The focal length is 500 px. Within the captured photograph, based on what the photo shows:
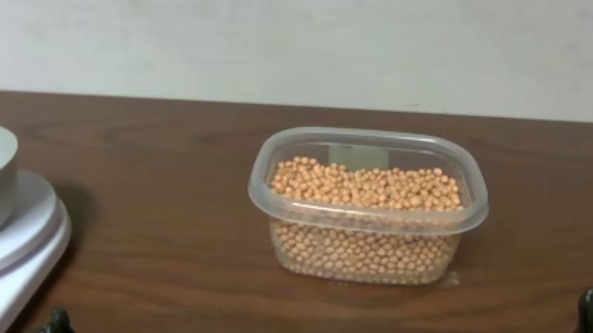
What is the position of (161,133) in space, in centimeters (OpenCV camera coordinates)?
(-14.6, -3.5, 54.6)

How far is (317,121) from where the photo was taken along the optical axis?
0.582m

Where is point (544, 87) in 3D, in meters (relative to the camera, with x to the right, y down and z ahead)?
(0.300, -0.095, 0.588)

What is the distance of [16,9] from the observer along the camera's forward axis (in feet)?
1.936

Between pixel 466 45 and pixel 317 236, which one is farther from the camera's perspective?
pixel 466 45

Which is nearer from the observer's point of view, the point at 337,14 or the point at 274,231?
the point at 274,231

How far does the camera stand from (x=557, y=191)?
458 mm

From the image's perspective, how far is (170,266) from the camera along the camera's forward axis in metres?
0.361

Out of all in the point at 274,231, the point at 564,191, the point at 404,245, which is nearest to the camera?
the point at 404,245

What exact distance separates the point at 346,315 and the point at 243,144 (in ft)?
0.836

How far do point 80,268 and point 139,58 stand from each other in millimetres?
324

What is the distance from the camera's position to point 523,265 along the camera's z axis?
36.6 cm

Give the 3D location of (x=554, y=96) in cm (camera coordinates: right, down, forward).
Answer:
(31.4, -8.5, 59.2)

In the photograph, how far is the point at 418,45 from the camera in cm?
57.5

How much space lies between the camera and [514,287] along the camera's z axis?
0.344m

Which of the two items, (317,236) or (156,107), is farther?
(156,107)

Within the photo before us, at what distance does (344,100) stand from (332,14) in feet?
0.342

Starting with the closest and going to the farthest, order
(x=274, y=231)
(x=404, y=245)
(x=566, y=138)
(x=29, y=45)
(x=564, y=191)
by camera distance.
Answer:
1. (x=404, y=245)
2. (x=274, y=231)
3. (x=564, y=191)
4. (x=566, y=138)
5. (x=29, y=45)

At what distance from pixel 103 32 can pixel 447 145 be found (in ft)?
1.411

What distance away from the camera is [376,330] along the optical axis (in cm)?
31.0

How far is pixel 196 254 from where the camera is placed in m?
0.373

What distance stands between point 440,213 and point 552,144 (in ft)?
1.056

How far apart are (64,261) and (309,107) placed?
0.344 m
